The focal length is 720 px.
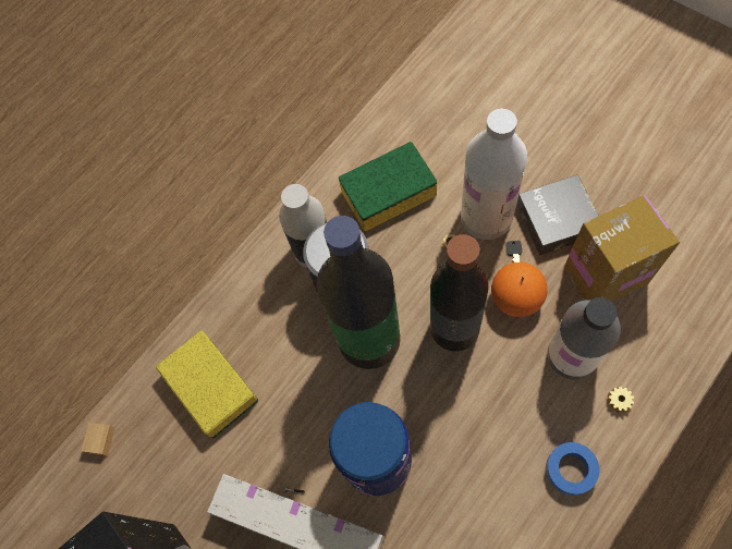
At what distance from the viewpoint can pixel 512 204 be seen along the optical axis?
84.8cm

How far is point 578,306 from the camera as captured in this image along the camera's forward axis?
0.748 metres

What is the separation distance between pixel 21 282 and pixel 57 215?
0.193 meters

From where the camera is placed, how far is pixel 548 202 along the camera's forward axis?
898 mm

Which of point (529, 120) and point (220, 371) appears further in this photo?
point (529, 120)

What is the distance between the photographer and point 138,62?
2.004m

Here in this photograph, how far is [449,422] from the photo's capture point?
2.735 ft

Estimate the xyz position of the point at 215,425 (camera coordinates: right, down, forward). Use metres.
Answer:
(-0.172, 0.172, 0.823)

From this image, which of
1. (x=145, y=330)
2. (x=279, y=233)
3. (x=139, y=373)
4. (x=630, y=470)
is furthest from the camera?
(x=145, y=330)

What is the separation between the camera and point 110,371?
5.466 feet

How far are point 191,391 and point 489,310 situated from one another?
1.208ft

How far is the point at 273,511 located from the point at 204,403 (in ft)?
0.489

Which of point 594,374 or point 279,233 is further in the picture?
point 279,233

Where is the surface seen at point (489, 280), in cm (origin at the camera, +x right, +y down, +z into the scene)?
(15.4, 0.7, 89.6)

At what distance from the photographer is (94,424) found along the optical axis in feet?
2.792

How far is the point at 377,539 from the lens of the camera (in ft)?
2.480

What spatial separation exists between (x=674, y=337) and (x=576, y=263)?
14.6 centimetres
